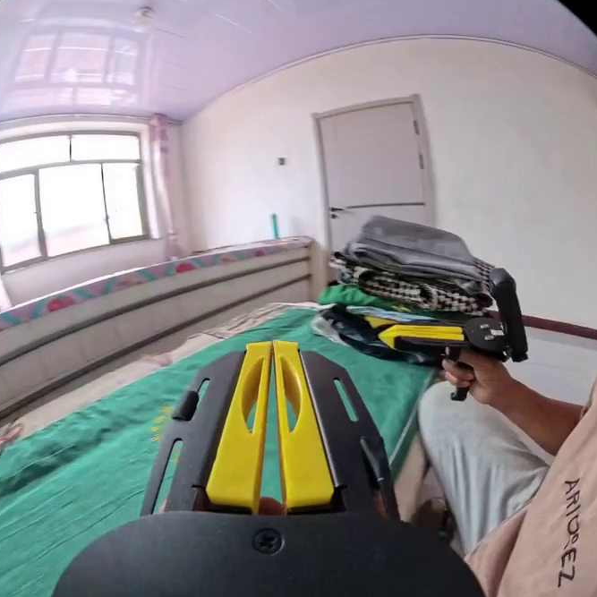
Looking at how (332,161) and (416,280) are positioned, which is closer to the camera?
(416,280)

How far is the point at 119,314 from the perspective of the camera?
155.2 cm

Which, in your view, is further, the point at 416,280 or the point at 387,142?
the point at 387,142

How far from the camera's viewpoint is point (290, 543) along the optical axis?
0.037m

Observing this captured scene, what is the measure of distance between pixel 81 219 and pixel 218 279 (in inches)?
121.81

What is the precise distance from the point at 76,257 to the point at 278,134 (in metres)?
3.653

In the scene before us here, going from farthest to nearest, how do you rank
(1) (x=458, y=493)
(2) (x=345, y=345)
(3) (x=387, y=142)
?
(3) (x=387, y=142) → (2) (x=345, y=345) → (1) (x=458, y=493)

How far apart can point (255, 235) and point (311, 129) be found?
1907 millimetres

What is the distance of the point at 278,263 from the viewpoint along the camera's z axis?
3222 millimetres

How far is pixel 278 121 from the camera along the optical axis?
3515mm

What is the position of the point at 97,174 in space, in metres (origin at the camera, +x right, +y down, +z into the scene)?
(-3.338, -2.356, 3.255)

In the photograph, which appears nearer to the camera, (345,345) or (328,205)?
(345,345)

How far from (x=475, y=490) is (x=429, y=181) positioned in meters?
3.285

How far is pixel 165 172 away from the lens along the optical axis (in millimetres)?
4150

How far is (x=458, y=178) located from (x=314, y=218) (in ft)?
6.583

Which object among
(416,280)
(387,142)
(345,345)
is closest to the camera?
(416,280)

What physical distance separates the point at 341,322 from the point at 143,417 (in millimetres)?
877

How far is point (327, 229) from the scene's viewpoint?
140.97 inches

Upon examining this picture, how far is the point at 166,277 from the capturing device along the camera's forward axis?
6.220 ft

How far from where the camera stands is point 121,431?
592 millimetres

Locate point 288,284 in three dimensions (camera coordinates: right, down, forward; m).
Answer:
(-0.131, -0.199, 3.459)

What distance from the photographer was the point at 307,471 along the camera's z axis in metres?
0.061

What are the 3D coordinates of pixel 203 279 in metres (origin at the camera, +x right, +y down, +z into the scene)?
(-0.866, -0.194, 2.234)
